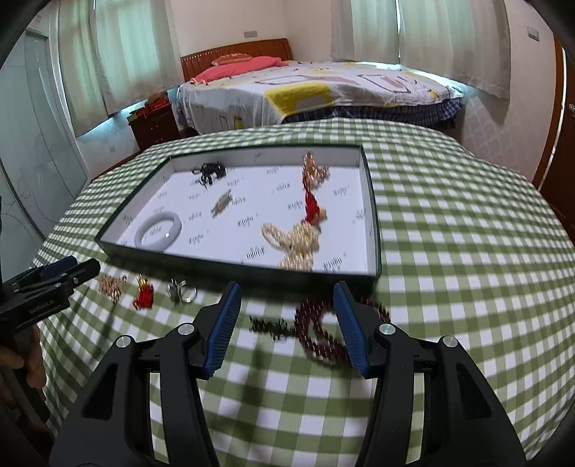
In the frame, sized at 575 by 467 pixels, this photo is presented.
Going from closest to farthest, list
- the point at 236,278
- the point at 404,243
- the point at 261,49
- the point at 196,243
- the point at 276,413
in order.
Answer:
the point at 276,413 < the point at 236,278 < the point at 404,243 < the point at 196,243 < the point at 261,49

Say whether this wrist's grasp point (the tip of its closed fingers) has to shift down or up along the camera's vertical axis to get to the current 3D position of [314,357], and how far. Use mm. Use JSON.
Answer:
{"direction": "down", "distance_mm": 53}

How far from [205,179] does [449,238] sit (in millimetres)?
345

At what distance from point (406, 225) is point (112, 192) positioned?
1.835ft

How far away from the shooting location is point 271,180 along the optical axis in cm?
29.9

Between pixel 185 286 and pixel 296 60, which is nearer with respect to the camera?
pixel 185 286

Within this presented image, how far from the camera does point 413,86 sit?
0.858 metres

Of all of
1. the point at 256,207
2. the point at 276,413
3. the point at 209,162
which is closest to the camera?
the point at 276,413

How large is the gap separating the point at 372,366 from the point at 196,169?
1.262ft

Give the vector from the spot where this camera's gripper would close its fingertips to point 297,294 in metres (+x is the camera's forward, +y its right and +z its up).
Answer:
(0.047, 0.006, -0.015)

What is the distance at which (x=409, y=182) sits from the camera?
0.883 feet

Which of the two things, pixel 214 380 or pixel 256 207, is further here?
pixel 256 207

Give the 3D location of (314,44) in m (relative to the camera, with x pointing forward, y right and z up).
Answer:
(1.826, 0.297, 2.118)

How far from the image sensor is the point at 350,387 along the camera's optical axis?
0.387 feet

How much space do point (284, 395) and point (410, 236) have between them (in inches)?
7.30

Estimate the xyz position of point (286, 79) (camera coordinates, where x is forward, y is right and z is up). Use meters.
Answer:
(0.704, -0.004, 0.581)

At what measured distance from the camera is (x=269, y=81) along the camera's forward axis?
0.717 m

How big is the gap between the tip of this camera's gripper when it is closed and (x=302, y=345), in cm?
5.0

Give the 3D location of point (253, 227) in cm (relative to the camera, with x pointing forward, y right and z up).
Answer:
(23.6, -3.6, 0.4)

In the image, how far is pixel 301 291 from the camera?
0.172 meters

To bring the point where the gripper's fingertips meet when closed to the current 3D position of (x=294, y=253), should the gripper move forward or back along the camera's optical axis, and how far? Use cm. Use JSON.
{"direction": "forward", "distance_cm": 6.4}

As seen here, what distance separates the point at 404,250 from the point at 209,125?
4.080 ft

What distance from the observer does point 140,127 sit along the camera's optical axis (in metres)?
1.610

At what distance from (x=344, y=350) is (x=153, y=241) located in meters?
0.243

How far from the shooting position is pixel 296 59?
2193 mm

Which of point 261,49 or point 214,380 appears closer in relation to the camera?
point 214,380

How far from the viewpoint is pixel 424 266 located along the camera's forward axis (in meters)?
0.176
